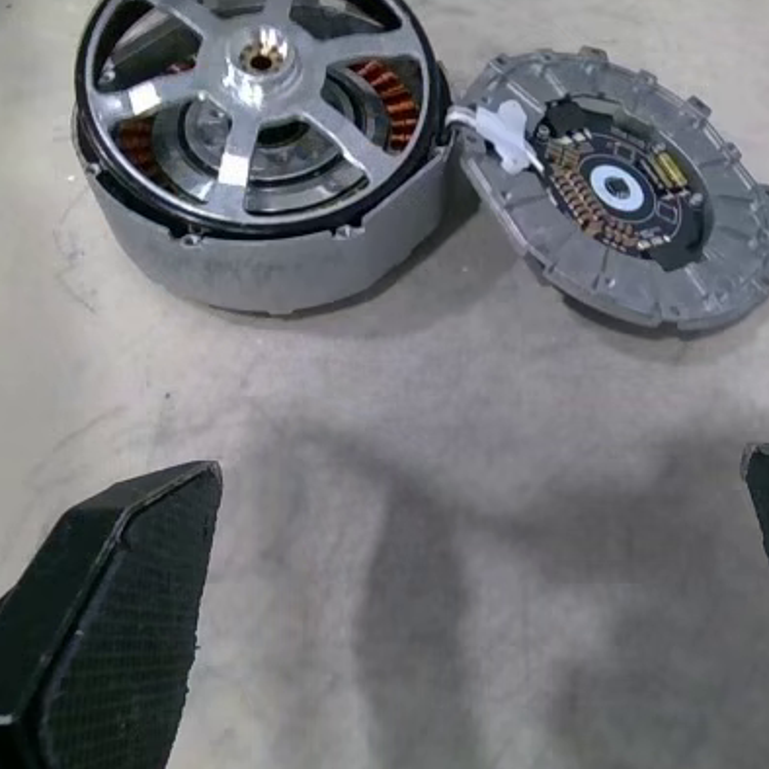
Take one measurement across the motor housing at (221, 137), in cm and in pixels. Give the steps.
Actual size ≈ 8.8 cm
Edge pixels: (73, 137), (453, 137)
Size in the image = 453 − 73 = 380 px
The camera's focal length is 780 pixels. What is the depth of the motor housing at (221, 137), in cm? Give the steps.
Distance = focal length × actual size ÷ size in the image = 780 × 8.8 ÷ 380 = 18.1 cm
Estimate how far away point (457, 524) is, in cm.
16.9
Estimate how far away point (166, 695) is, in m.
0.082
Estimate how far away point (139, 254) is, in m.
0.180
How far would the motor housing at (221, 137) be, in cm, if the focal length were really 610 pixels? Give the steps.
Distance = focal length × actual size ÷ size in the image = 610 × 8.8 ÷ 380 = 14.1 cm
